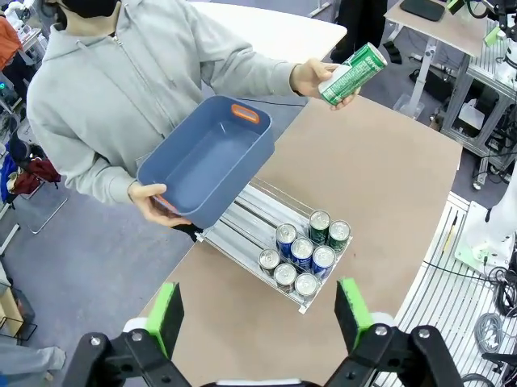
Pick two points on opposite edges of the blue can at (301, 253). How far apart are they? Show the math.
Actual span ≈ 4.6 cm
Endpoints: (292, 253), (312, 255)
Apparent span = sqrt((312 - 292)^2 + (255 - 253)^2) = 20 px
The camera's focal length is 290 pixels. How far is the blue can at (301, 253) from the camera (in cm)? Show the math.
Distance = focal length * actual span / apparent span = 290 * 4.6 / 20 = 66.7 cm
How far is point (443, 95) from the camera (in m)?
2.087
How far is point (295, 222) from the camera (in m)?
0.829
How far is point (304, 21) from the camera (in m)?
1.341
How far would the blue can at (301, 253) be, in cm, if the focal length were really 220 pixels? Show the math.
Distance = focal length * actual span / apparent span = 220 * 4.6 / 20 = 50.6 cm
